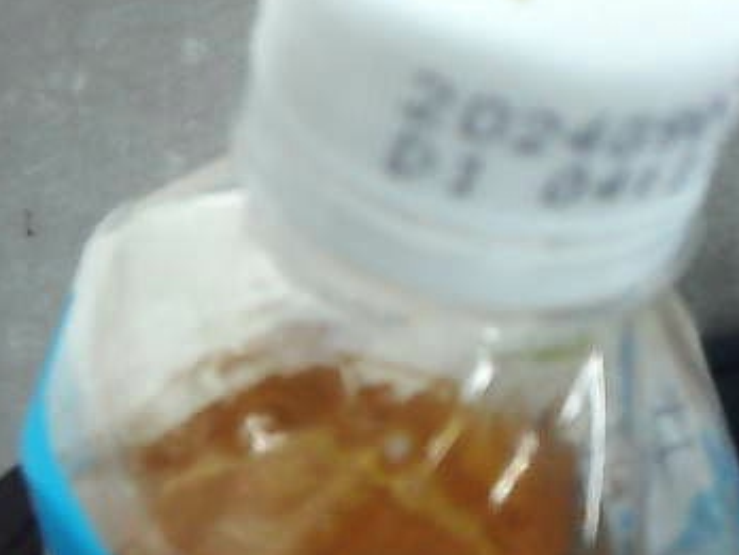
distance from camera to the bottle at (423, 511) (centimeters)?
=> 13.4 centimeters.
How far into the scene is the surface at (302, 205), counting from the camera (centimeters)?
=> 34.6 centimeters.
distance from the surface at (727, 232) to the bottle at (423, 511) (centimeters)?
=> 29.7 centimeters.
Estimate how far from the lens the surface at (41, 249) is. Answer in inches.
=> 18.0 inches.
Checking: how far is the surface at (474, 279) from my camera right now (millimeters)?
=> 363 millimeters.
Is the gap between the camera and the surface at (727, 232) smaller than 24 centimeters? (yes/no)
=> No.
